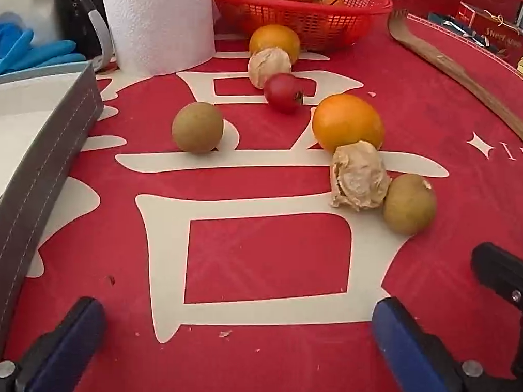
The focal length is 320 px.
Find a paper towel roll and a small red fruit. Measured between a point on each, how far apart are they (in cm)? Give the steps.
Paper towel roll: at (158, 3), depth ≈ 16.8 cm
Small red fruit: at (283, 93), depth ≈ 16.9 cm
Offset in the image plane ≈ 10.2 cm
Depth offset = 16.9 - 16.8 = 0.1 cm
Straight-line distance = √(offset in the image plane² + depth offset²) = √(10.2² + 0.1²) = 10.2 cm
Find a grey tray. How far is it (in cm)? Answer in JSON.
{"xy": [39, 178], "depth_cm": 12.5}
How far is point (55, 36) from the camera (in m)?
0.209
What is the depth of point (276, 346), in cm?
10.6
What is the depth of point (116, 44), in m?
0.197
